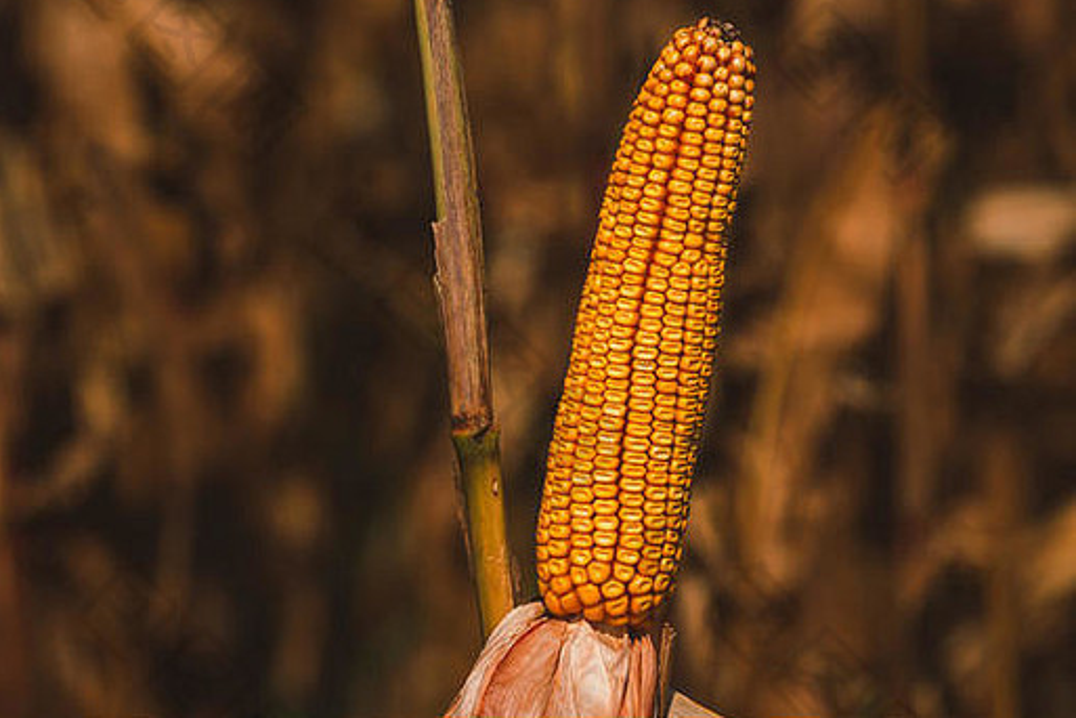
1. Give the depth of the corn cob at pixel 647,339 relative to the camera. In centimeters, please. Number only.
59.2
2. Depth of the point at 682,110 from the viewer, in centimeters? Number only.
58.2
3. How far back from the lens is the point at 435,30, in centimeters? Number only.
57.8
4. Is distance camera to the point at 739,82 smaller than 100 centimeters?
yes
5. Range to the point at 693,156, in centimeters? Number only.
58.5
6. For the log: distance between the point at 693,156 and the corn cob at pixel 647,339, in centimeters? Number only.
5.6
